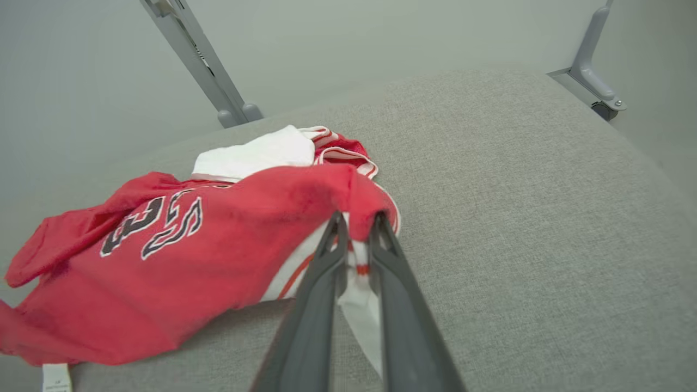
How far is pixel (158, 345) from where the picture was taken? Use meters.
0.200 meters

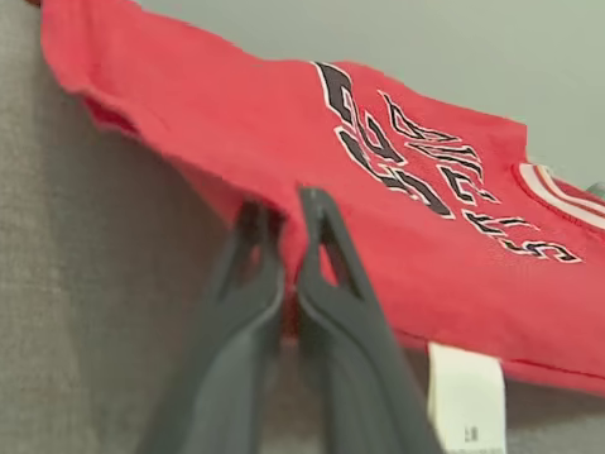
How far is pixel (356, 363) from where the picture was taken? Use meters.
0.074 meters

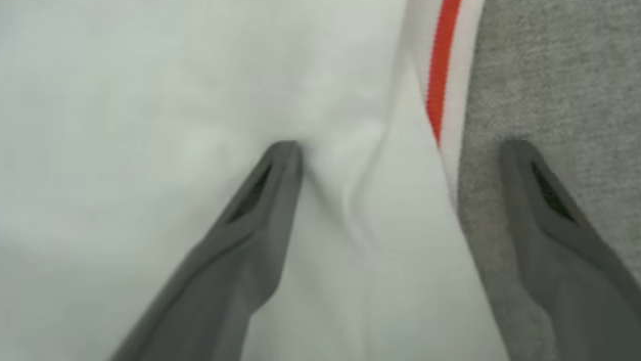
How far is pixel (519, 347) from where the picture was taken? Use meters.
0.094 meters

